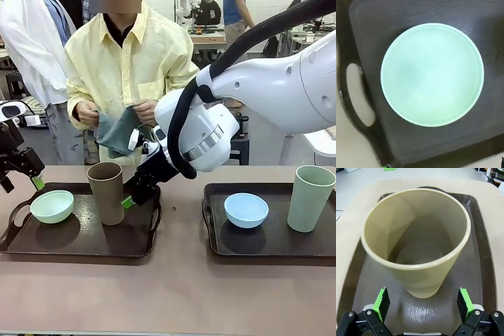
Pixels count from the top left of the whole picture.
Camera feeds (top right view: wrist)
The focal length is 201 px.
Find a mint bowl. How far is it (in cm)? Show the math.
Location: (432, 74)
Edge pixels: (380, 75), (483, 75)
Span in pixels = 483 − 380 = 103 px
True span ≈ 12.8 cm
Depth = focal length × true span ÷ span in pixels = 201 × 12.8 ÷ 103 = 25.0 cm
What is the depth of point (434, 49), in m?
0.244
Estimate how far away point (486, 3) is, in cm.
26.7
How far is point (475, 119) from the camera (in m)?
0.314
